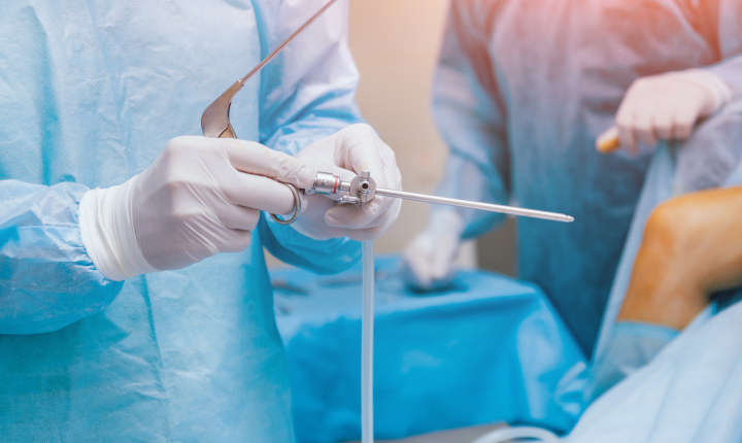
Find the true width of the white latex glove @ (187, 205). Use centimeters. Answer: 9.4 centimetres
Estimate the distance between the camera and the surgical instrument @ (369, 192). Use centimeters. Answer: 49.1 centimetres
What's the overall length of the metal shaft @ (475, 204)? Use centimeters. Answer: 16.1 centimetres
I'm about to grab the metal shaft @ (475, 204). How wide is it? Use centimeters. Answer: 0.5 centimetres
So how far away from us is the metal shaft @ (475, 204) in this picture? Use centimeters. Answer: 46.4 centimetres
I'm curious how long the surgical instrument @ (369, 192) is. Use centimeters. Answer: 21.7 centimetres
